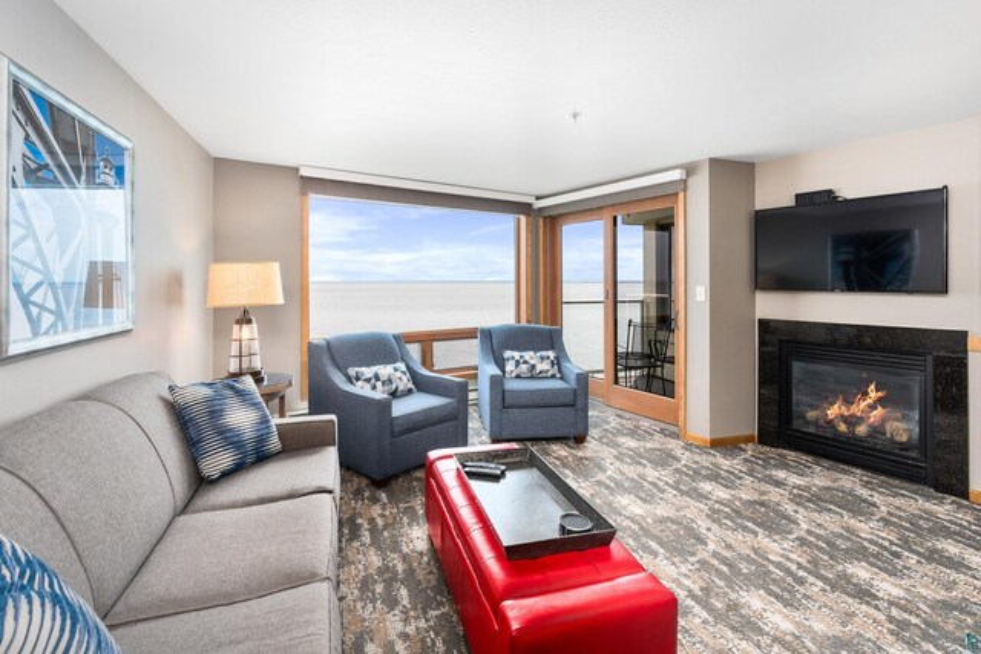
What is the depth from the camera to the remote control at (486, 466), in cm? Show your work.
Edges: (462, 464), (506, 466)
True size parallel to the image plane ≈ 20.3 cm
Size in the image = sqrt((506 - 462)^2 + (466 - 464)^2) = 44 px
Focal length ≈ 470 px
Depth = focal length * true size / size in the image = 470 * 20.3 / 44 = 216.8 cm
